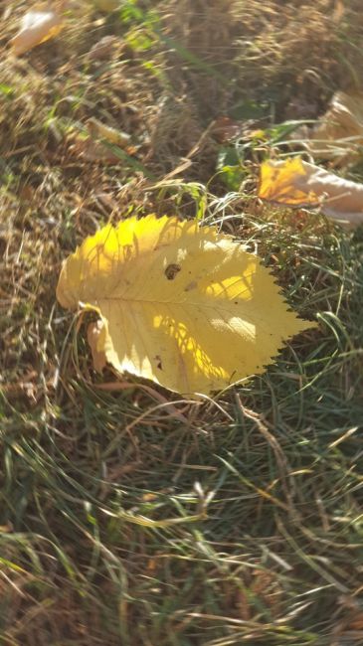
what is distance of the yellow leaf @ (178, 303) to the camera
(1) 30.4 cm
(2) 45.1 cm
(2) 45.1 cm
Looking at this photo, what's the depth of the spot at pixel (355, 13)?
(1) 52.9 cm
(2) 74.3 cm
(1) 52.9 cm
Judge whether the spot at pixel (80, 450) lies more than 60 cm away from the camera.
(1) No
(2) Yes
(1) No
How far away from the viewer does the spot at pixel (89, 57) sit?
(1) 202.2 cm
(2) 51.9 cm
(3) 102.4 cm
(2) 51.9 cm
Give the depth of the spot at pixel (242, 491) relative to the camera.
(1) 44.9 cm
(2) 31.7 cm
(1) 44.9 cm
